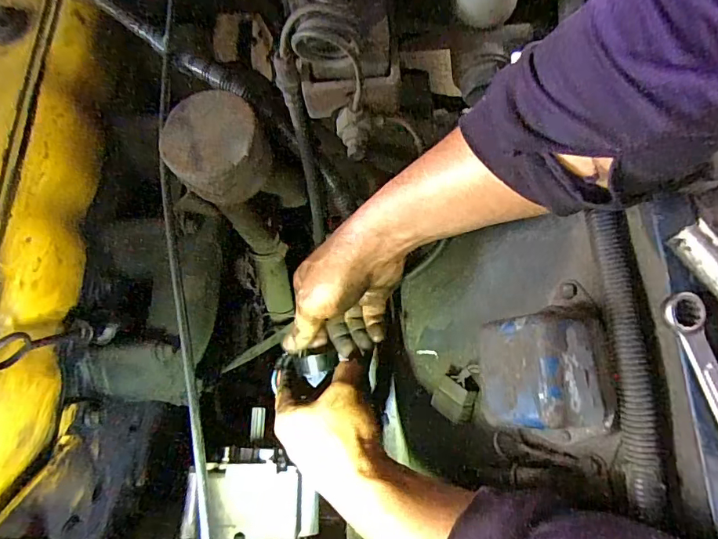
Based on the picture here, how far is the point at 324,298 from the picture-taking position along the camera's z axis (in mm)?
360

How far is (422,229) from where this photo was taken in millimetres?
336

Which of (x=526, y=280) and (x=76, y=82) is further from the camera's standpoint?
(x=76, y=82)

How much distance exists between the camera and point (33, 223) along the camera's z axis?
37.4cm

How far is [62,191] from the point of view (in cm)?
39.9

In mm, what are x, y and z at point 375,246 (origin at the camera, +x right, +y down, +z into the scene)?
(13, -17, 350)

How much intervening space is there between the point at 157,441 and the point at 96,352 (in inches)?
5.94

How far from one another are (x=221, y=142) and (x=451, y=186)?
18.4cm

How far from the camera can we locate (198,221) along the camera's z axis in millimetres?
459

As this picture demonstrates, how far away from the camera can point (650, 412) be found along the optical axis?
0.878ft

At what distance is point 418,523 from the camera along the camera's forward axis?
27.4 centimetres

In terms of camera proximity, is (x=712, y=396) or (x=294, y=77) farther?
(x=294, y=77)

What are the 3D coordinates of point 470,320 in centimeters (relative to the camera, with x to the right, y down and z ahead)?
(9.4, 4.2, 39.2)

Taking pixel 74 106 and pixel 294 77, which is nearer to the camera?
pixel 294 77

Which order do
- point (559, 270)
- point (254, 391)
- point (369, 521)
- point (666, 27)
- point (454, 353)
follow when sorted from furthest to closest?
point (254, 391) → point (454, 353) → point (559, 270) → point (369, 521) → point (666, 27)

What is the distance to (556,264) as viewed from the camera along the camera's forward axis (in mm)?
342

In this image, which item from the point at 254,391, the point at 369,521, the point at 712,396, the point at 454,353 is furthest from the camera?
the point at 254,391

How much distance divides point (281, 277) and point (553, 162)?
15.90 inches

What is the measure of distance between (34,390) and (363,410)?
25.1cm

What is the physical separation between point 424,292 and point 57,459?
0.325 meters

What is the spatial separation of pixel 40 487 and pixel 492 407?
327 mm

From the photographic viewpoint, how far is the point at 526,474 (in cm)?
30.3

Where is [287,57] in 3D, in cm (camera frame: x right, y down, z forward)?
(-4.8, -14.3, 31.5)
